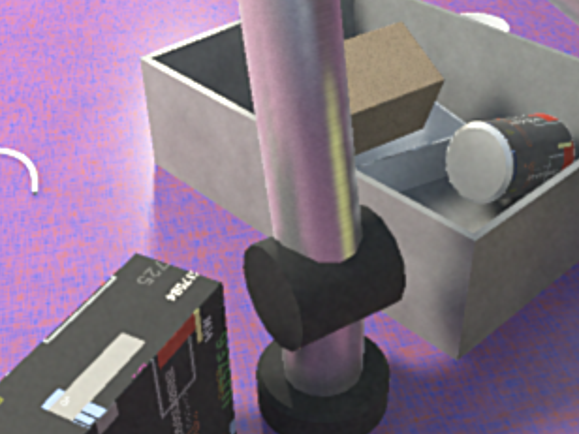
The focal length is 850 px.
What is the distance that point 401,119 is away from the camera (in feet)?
2.627

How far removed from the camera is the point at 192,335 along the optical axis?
0.497 metres

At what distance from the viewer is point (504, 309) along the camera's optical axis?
2.239 feet

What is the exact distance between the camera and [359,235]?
1.756 feet

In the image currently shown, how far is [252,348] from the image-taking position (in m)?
0.677

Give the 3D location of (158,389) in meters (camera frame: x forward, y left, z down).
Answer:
(0.478, 0.073, 0.098)

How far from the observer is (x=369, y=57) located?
779 millimetres

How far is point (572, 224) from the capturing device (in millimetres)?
705

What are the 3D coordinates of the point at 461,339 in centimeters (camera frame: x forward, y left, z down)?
(64.8, -13.3, 9.4)

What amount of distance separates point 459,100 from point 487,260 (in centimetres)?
36.3

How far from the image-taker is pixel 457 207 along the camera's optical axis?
2.689 ft
